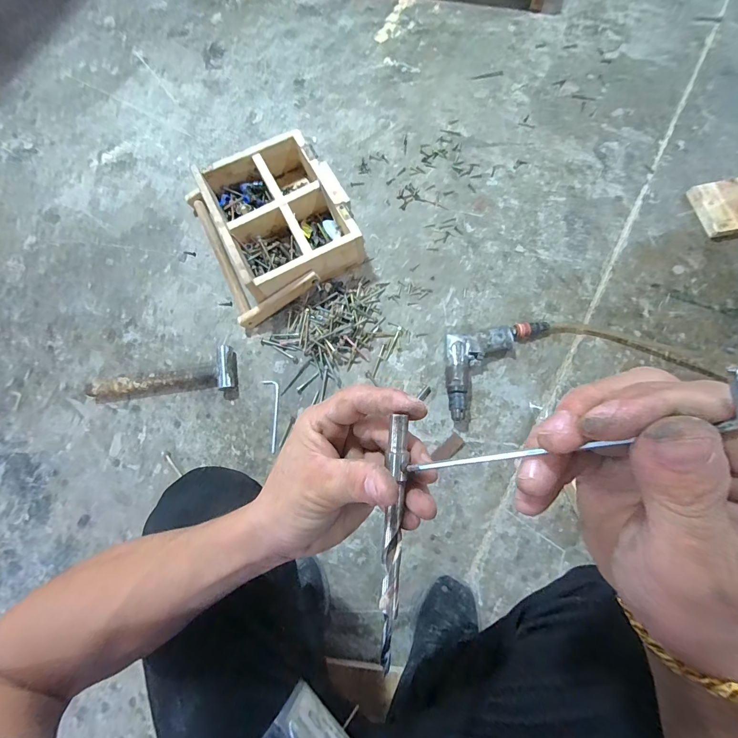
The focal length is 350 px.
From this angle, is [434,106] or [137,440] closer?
[137,440]

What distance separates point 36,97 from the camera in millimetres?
880

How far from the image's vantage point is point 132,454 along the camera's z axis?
0.675 meters

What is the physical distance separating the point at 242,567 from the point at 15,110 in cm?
127.6

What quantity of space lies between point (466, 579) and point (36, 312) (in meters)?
1.012

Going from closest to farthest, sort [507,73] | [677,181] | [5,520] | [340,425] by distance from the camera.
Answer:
[340,425] < [5,520] < [677,181] < [507,73]

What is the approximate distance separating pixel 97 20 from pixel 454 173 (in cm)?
103.1

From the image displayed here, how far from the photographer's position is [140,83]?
88.8cm

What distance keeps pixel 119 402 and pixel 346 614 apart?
1.868 ft

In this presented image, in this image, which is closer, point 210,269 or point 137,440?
point 137,440

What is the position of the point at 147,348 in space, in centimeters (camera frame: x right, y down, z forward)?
(-45.0, -4.2, 71.8)

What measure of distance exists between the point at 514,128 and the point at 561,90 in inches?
6.23

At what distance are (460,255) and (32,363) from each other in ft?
3.001

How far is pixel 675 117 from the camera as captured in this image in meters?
0.787

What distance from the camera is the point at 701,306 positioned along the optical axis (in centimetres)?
67.6

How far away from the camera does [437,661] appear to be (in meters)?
0.440

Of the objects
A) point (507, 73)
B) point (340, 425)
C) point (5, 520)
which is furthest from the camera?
point (507, 73)

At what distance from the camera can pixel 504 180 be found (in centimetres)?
77.1

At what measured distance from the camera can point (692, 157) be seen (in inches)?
29.93

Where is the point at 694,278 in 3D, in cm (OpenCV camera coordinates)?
(63.7, -17.7, 69.2)

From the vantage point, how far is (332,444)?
209mm

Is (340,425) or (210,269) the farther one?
(210,269)

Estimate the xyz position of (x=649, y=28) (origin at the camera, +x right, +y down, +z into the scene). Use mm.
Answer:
(684, -831, 863)
